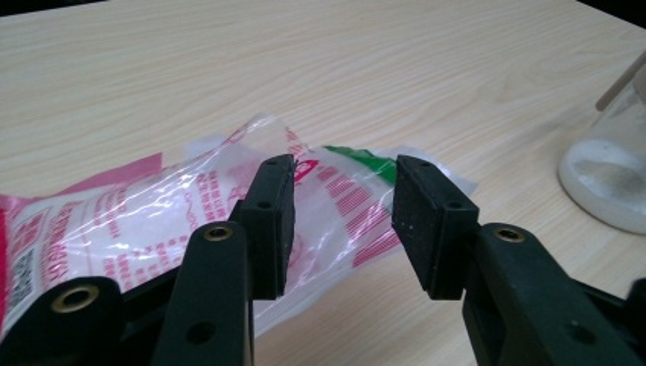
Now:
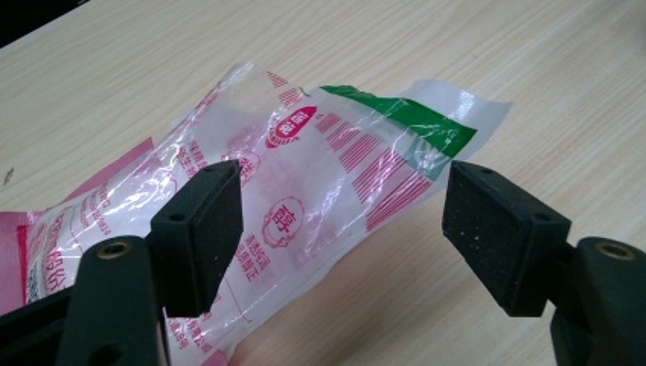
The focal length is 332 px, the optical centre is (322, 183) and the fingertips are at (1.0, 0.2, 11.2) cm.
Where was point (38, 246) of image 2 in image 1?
[34, 235]
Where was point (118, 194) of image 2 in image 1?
[135, 202]
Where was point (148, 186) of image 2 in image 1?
[164, 201]
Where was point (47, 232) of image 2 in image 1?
[48, 223]
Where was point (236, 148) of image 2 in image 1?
[246, 184]
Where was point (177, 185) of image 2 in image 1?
[191, 205]
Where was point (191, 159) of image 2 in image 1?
[208, 186]
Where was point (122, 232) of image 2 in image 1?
[133, 237]
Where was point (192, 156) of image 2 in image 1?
[210, 183]
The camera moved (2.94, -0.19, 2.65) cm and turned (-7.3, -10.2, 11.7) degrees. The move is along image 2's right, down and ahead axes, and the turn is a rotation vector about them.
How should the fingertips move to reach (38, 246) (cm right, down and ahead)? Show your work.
Match in image 1: (34, 235)
Lens distortion: small
Corrected for the turn = (34, 235) rotated by (7.3, 10.2, -11.7) degrees = (138, 233)
Disparity in x = 138 - 38 = 100 px
Pixels from centre = 138 - 322 = -184 px
Depth = (focal length · move right - pixels from centre · move ahead) / disparity = (332 · 2.94 - (-184) · 2.65) / 100 = (976.08 - (-487.6)) / 100 = 1463.68 / 100 = 14.6 cm
Right of the camera = (x - centre x) · depth / focal length = (38 - 322) · 14.6 / 332 = -12.5 cm
Down from the camera = (y - centre y) · depth / focal length = (246 - 183) · 14.6 / 332 = 2.8 cm
Offset = (right, down, depth) - fingertips = (-12.5, 2.8, 14.6) - (1.0, 0.2, 11.2) = (-13.5, 2.6, 3.4) cm
Would closing now pinch that exact spot? no
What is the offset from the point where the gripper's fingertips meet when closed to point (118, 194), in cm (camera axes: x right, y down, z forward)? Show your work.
Match in image 1: (135, 202)
Lens distortion: small
Corrected for the turn = (135, 202) rotated by (7.3, 10.2, -11.7) degrees = (210, 189)
Disparity in x = 210 - 118 = 92 px
Pixels from centre = 210 - 322 = -112 px
Depth = (focal length · move right - pixels from centre · move ahead) / disparity = (332 · 2.94 - (-112) · 2.65) / 92 = (976.08 - (-296.8)) / 92 = 1272.88 / 92 = 13.8 cm
Right of the camera = (x - centre x) · depth / focal length = (118 - 322) · 13.8 / 332 = -8.5 cm
Down from the camera = (y - centre y) · depth / focal length = (194 - 183) · 13.8 / 332 = 0.5 cm
Offset = (right, down, depth) - fingertips = (-8.5, 0.5, 13.8) - (1.0, 0.2, 11.2) = (-9.5, 0.3, 2.6) cm
Would closing now pinch that exact spot? no
